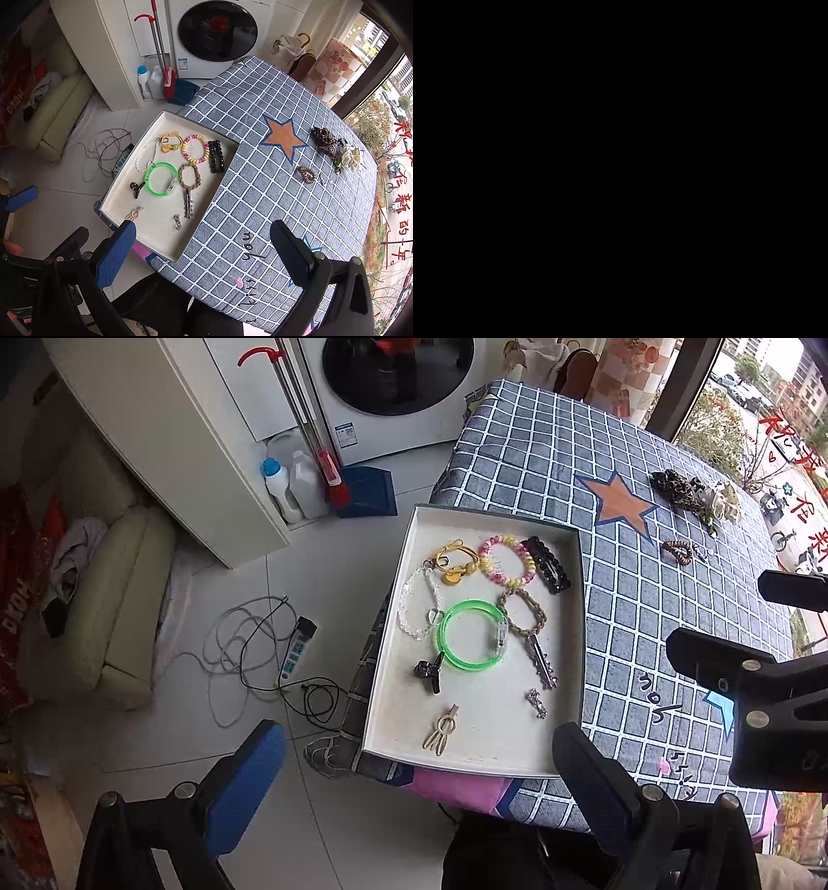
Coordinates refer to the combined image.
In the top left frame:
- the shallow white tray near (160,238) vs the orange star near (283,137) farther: The orange star
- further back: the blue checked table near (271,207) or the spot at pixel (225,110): The spot at pixel (225,110)
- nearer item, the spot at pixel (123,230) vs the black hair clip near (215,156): The spot at pixel (123,230)
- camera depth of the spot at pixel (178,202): 34 centimeters
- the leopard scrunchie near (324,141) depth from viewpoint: 37 centimeters
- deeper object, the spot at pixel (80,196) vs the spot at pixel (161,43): The spot at pixel (80,196)
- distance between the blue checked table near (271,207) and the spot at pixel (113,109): 129 centimeters
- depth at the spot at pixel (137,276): 79 centimeters
